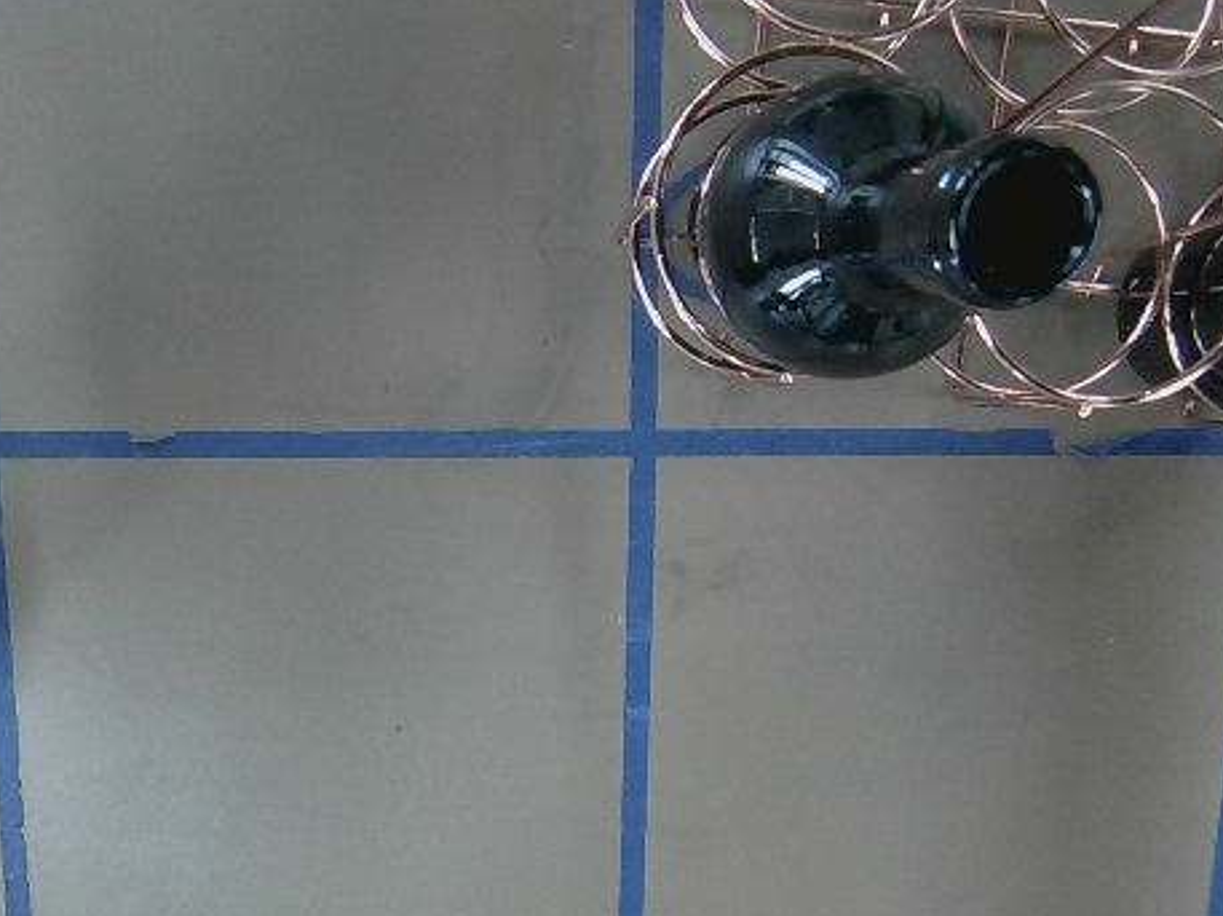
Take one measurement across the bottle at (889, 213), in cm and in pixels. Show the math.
Actual span ≈ 6.6 cm
Opposite edges: (822, 82), (951, 334)
Apparent span = √((951 - 822)² + (334 - 82)²) = 283 px
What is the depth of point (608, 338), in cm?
45.1
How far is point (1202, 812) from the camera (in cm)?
49.0
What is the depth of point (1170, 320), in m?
0.404
